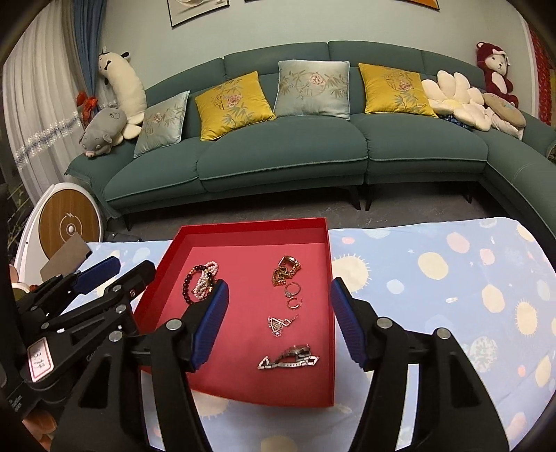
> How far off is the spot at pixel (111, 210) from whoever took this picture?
Maybe 103.9 cm.
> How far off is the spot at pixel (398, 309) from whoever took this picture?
Maybe 21.4 cm.
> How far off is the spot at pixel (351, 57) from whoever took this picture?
Maybe 98.5 cm.
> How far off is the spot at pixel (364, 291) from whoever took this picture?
Maybe 24.5 cm.
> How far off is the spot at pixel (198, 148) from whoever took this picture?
Maybe 94.3 cm.
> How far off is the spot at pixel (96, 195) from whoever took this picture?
Maybe 95.6 cm.
